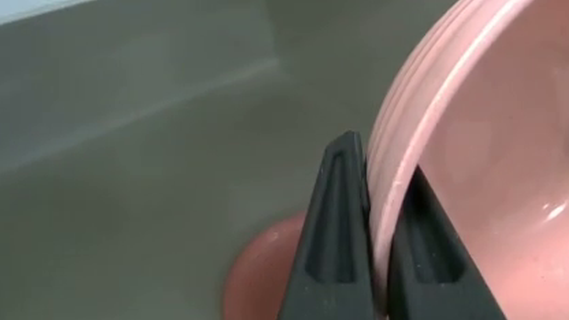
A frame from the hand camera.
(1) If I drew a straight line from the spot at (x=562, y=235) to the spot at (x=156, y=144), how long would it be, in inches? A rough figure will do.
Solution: 20
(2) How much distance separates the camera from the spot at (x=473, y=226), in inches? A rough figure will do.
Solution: 6
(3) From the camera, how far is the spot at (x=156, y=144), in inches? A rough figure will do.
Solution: 23
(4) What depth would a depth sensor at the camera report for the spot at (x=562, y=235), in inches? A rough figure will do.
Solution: 6
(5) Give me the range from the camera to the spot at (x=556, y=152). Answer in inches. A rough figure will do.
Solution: 6
